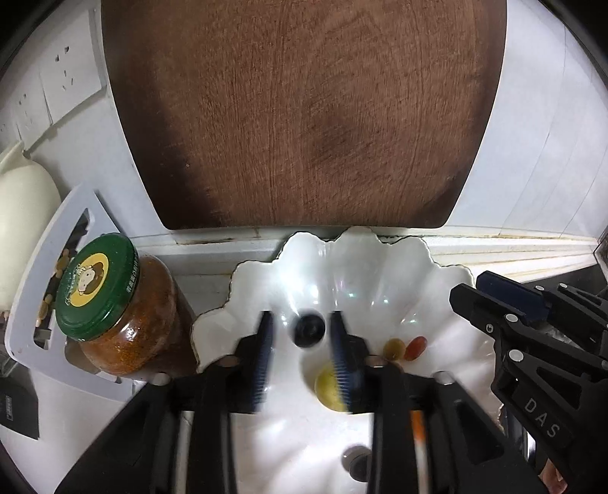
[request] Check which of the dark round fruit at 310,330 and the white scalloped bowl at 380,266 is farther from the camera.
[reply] The white scalloped bowl
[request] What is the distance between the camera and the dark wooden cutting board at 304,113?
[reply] 123 millimeters
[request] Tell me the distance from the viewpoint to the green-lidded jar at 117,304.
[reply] 102 millimeters
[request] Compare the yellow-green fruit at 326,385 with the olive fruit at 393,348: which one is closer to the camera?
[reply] The yellow-green fruit
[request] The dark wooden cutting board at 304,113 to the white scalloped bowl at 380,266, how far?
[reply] 171 millimeters
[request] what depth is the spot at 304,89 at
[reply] 110 millimeters
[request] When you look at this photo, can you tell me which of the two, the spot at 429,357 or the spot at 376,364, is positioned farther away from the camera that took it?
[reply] The spot at 429,357
